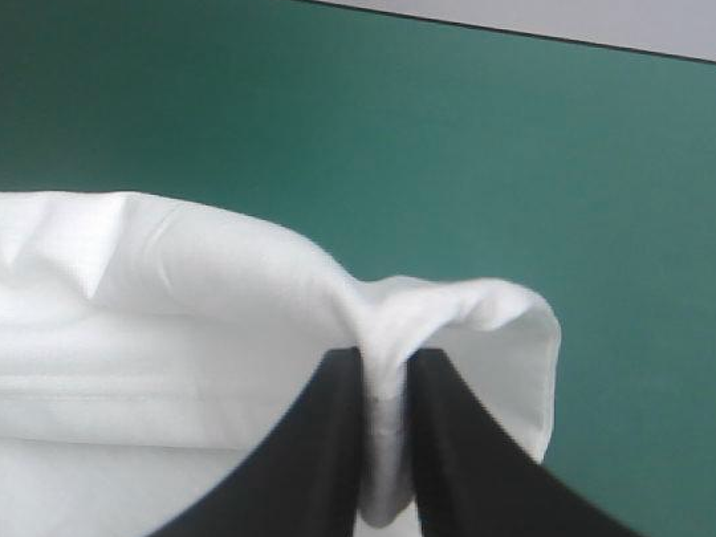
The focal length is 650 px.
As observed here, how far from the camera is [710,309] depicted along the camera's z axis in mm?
241

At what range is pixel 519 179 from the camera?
0.878ft

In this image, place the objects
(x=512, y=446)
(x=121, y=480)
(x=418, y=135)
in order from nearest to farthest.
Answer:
(x=512, y=446) → (x=121, y=480) → (x=418, y=135)

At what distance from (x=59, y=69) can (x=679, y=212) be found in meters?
0.28

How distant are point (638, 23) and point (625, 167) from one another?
8.1 centimetres

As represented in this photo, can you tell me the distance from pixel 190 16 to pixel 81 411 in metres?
0.20

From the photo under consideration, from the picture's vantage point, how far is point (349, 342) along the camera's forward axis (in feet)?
0.41

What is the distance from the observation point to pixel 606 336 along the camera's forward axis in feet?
0.79

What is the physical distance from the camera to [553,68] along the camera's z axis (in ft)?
0.95

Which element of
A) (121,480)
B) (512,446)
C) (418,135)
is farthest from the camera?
(418,135)

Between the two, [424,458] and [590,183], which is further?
[590,183]

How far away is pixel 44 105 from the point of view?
0.30 meters

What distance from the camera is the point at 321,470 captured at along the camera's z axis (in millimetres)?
82

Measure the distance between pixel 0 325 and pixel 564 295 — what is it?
0.19 m

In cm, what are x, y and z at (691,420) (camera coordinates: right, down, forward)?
(11.4, 5.2, 22.7)

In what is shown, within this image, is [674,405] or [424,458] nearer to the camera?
[424,458]

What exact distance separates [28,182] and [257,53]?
11.4 centimetres

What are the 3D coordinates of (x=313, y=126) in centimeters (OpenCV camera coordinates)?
(-1.9, -6.2, 28.4)

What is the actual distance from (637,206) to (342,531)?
0.21 meters

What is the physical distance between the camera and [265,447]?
0.09 m

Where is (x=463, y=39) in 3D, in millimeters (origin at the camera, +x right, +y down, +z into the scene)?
(49, -107, 299)

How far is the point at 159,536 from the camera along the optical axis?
2.68 inches
